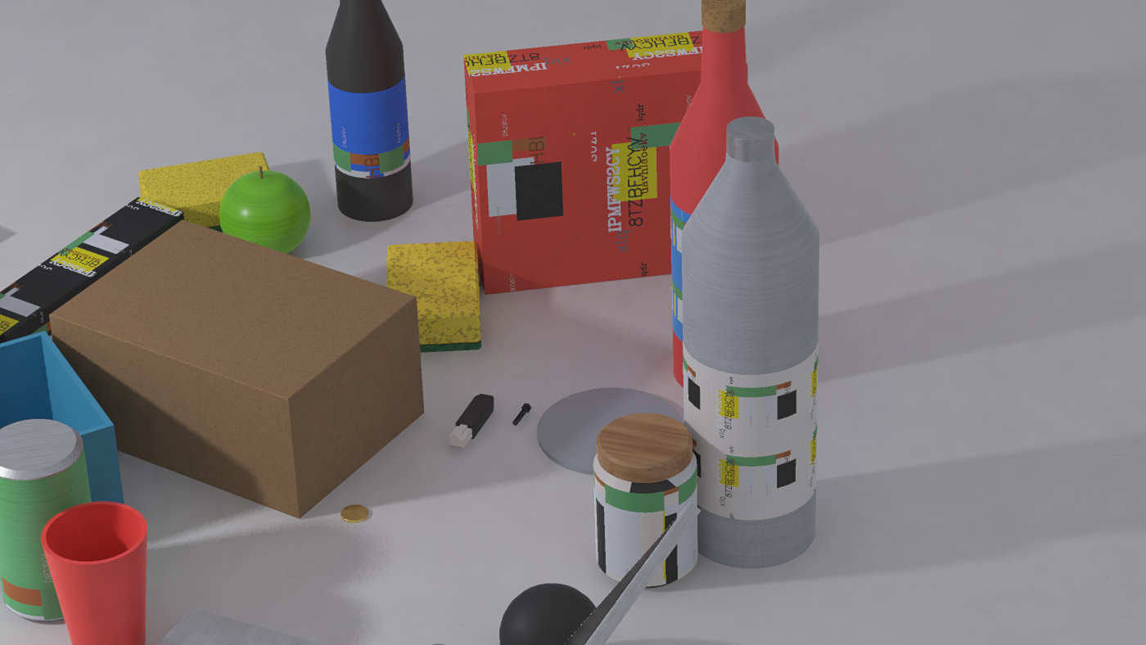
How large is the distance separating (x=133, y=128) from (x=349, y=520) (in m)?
0.598

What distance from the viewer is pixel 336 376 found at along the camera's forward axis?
2205 millimetres

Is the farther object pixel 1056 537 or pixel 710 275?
pixel 1056 537

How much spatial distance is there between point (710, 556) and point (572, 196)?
14.50 inches

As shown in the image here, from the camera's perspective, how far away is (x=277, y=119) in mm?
2689

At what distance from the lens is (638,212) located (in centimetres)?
243.3

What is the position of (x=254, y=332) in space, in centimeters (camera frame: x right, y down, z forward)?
(-22.0, 0.7, 223.2)

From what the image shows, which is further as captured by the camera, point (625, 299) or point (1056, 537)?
point (625, 299)

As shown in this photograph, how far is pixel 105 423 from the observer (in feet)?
7.114

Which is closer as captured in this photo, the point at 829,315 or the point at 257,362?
the point at 257,362

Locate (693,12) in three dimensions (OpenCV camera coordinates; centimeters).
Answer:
(10.5, -27.0, 282.8)

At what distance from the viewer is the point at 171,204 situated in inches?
99.13

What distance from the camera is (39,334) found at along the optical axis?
226.4 centimetres

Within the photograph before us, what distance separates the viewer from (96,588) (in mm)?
2046

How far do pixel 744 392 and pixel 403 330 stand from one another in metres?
0.296

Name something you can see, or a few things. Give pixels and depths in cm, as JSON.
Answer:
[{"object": "box", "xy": [575, 158], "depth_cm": 239.9}, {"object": "bolt", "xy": [521, 413], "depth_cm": 230.8}]

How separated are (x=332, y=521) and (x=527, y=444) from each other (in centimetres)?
15.8

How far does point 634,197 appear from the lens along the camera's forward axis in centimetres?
242.5
